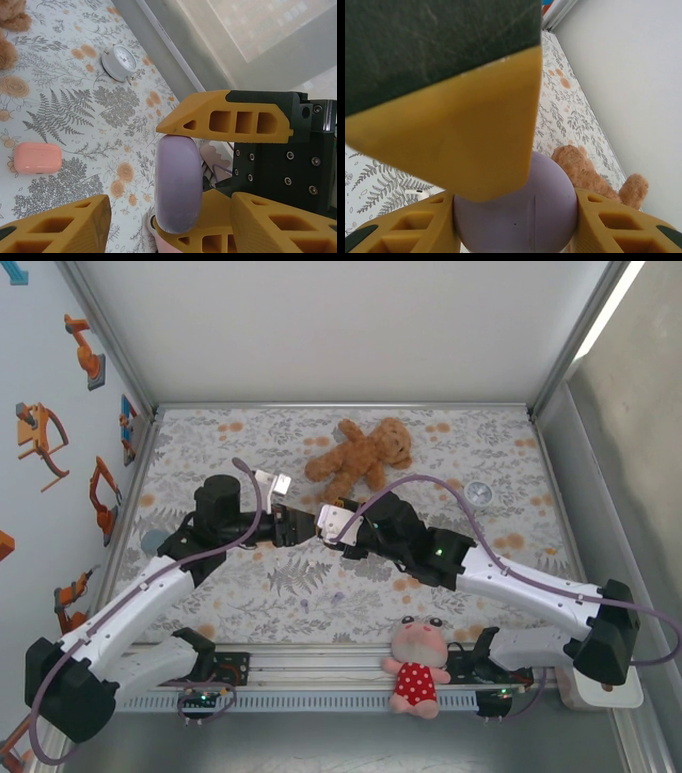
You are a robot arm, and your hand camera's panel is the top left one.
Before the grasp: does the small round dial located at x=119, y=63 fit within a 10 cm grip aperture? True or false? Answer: true
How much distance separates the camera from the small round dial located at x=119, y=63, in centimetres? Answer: 48.9 cm
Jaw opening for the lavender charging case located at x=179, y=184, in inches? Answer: 0.8 in
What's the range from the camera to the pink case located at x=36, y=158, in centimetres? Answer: 28.1 cm
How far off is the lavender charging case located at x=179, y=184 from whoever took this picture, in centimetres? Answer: 8.5 cm
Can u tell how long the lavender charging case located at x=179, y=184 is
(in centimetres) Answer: 4.4 cm
